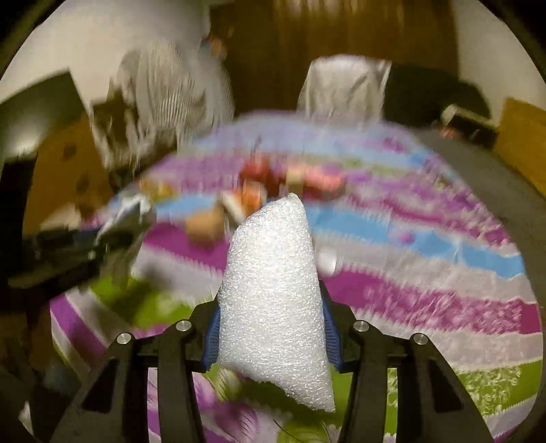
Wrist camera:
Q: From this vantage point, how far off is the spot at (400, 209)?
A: Around 32.0 cm.
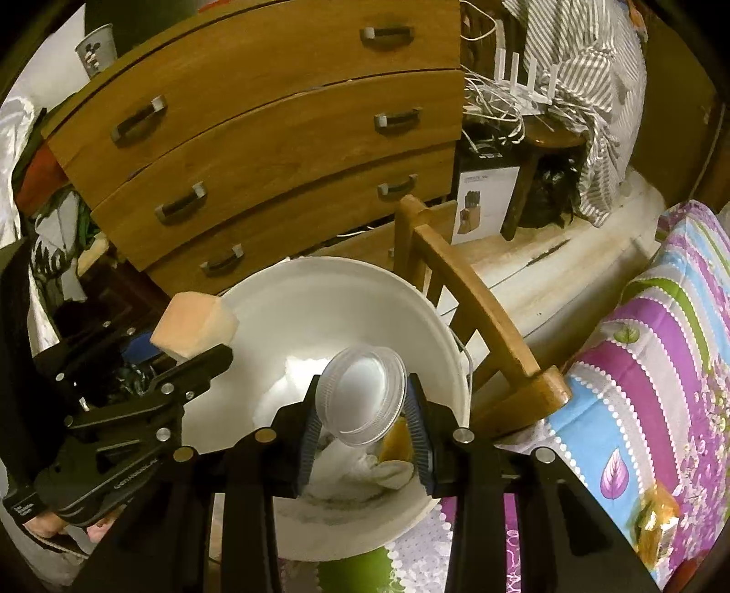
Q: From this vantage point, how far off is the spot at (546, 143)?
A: Around 56.0 cm.
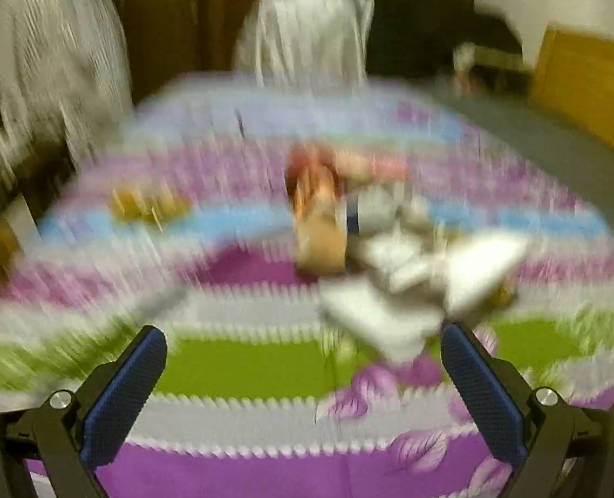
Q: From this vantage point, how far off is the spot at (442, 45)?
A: Around 148.4 cm.
